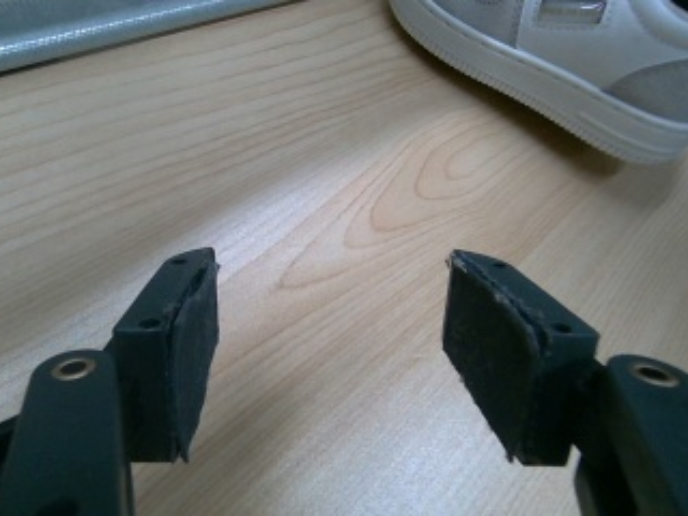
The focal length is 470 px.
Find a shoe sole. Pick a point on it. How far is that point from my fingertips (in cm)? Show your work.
Where the fingertips would meet: pixel (328, 289), depth ≈ 11.4 cm
Shoe sole: pixel (643, 138), depth ≈ 20.5 cm
Ahead = object depth - fingertip depth = 20.5 - 11.4 = 9.1 cm
Right of the fingertips ≈ 14.8 cm
Down from the fingertips ≈ -6.1 cm
Straight-line distance = √(ahead² + right² + down²) = √(9.1² + 14.8² + (-6.1)²) = 18.4 cm
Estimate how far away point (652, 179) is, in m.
0.251
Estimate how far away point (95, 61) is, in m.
0.168
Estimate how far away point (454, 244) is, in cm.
18.2
